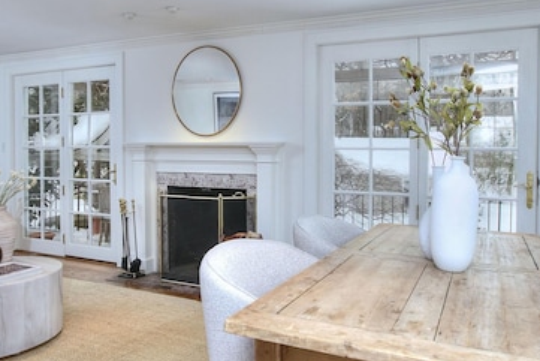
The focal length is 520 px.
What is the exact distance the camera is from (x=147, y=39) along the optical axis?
4.76m

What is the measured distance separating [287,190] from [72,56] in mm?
2710

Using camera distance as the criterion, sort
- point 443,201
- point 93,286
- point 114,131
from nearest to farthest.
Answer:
point 443,201 → point 93,286 → point 114,131

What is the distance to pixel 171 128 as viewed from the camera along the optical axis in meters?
4.78

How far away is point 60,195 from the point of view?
5.43 meters

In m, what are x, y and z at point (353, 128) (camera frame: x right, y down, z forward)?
(0.66, -0.42, 4.28)

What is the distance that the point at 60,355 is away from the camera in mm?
2711

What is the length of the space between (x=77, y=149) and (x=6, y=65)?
52.9 inches

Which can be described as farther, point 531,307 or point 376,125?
point 376,125

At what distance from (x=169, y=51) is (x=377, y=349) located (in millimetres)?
4201

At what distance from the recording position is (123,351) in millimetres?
2825

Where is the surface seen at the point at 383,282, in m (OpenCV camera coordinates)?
(0.32, 0.29, 1.52)

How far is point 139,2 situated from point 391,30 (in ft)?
6.30

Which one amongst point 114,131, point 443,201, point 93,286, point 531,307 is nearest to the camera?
point 531,307

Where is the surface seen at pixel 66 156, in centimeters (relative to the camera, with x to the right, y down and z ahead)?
(-221, -26, 537)

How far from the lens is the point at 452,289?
1465 millimetres

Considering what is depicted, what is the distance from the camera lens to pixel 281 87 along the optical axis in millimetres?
4406

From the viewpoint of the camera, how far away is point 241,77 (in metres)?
4.52

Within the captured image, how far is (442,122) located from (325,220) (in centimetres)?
98

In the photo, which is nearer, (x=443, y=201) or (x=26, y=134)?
(x=443, y=201)

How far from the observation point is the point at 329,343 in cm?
105

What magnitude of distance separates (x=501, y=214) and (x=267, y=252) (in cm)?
281

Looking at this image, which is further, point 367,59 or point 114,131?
point 114,131
